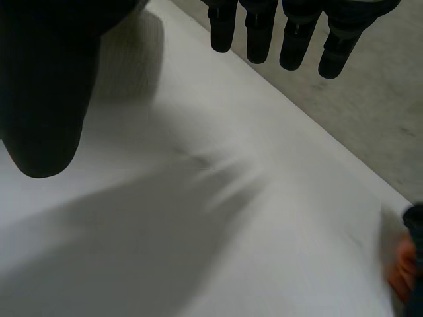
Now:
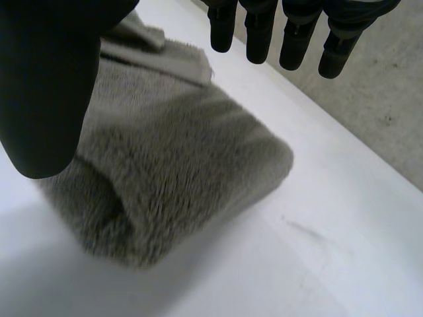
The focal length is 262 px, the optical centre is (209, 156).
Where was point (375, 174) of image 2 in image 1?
[302, 131]
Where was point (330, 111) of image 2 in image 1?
[270, 79]
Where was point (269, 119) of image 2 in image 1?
[188, 72]
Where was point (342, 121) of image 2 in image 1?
[281, 88]
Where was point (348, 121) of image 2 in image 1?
[286, 88]
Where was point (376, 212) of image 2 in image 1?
[286, 156]
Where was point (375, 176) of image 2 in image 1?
[301, 132]
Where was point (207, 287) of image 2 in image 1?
[46, 182]
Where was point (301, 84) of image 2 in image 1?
[243, 54]
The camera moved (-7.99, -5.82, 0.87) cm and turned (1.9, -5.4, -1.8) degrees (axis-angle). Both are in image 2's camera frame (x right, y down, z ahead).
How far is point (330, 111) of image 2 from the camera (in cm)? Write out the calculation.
In image 1: (270, 79)
Lens distortion: small
Corrected for the turn = (270, 79) rotated by (-1.9, 5.4, 1.8) degrees = (298, 89)
Parallax in x = 298 - 330 = -32 px
Pixels from centre = 298 - 209 = 89 px
Depth = (focal length * move right - pixels from centre * move ahead) / parallax = (262 * (-7.99) - 89 * 0.87) / (-32) = (-2093.38 - 77.43) / (-32) = -2170.81 / (-32) = 67.8 cm
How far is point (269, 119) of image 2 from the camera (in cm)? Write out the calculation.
In image 1: (188, 72)
Lens distortion: small
Corrected for the turn = (188, 72) rotated by (-1.9, 5.4, 1.8) degrees = (215, 81)
Parallax in x = 215 - 269 = -54 px
Pixels from centre = 215 - 209 = 6 px
Depth = (focal length * move right - pixels from centre * move ahead) / parallax = (262 * (-7.99) - 6 * 0.87) / (-54) = (-2093.38 - 5.22) / (-54) = -2098.6 / (-54) = 38.9 cm
